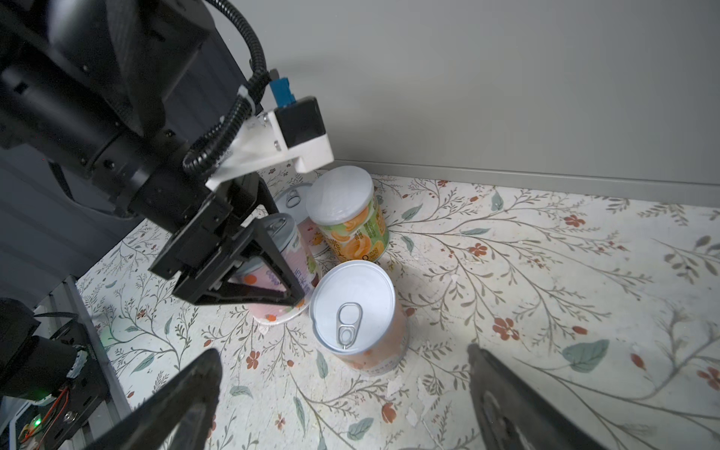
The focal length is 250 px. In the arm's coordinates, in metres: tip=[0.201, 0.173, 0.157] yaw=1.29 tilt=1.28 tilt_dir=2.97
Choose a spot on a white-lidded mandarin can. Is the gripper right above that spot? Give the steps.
White-lidded mandarin can: at (351, 225)
Going straight down, the gripper lands at: (410, 427)
Gap right in the image ≈ -0.020 m
Gap up in the image ≈ 0.142 m
Image right, in the arm's axes = (cos(yaw), sin(yaw)) = (cos(1.29), sin(1.29)) = (0.277, 0.961)
Image up, in the arm's axes = (-sin(yaw), cos(yaw)) = (-0.961, 0.277)
Move = gap right × image right + gap up × image up = -0.020 × (0.277, 0.961) + 0.142 × (-0.961, 0.277) = (-0.142, 0.020) m
New position = tip + move = (0.201, 0.173) + (-0.142, 0.020) = (0.059, 0.193) m
Distance to move = √((-0.142)² + 0.020²) = 0.143 m
Lined up (within 0.02 m)? 0.143 ≥ 0.02, so no
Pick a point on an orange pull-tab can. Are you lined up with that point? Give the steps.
Orange pull-tab can: at (354, 307)
Going straight down, the gripper lands at: (410, 427)
Gap right in the image ≈ -0.023 m
Gap up in the image ≈ 0.066 m
Image right, in the arm's axes = (cos(yaw), sin(yaw)) = (cos(1.29), sin(1.29)) = (0.277, 0.961)
Image up, in the arm's axes = (-sin(yaw), cos(yaw)) = (-0.961, 0.277)
Move = gap right × image right + gap up × image up = -0.023 × (0.277, 0.961) + 0.066 × (-0.961, 0.277) = (-0.070, -0.004) m
New position = tip + move = (0.201, 0.173) + (-0.070, -0.004) = (0.131, 0.169) m
Distance to move = √((-0.070)² + (-0.004)²) = 0.070 m
Lined up (within 0.02 m)? 0.070 ≥ 0.02, so no
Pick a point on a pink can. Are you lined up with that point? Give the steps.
Pink can: at (288, 249)
Going straight down, the gripper lands at: (410, 427)
Gap right in the image ≈ -0.062 m
Gap up in the image ≈ 0.098 m
Image right, in the arm's axes = (cos(yaw), sin(yaw)) = (cos(1.29), sin(1.29)) = (0.277, 0.961)
Image up, in the arm's axes = (-sin(yaw), cos(yaw)) = (-0.961, 0.277)
Move = gap right × image right + gap up × image up = -0.062 × (0.277, 0.961) + 0.098 × (-0.961, 0.277) = (-0.111, -0.032) m
New position = tip + move = (0.201, 0.173) + (-0.111, -0.032) = (0.090, 0.141) m
Distance to move = √((-0.111)² + (-0.032)²) = 0.116 m
Lined up (within 0.02 m)? 0.116 ≥ 0.02, so no
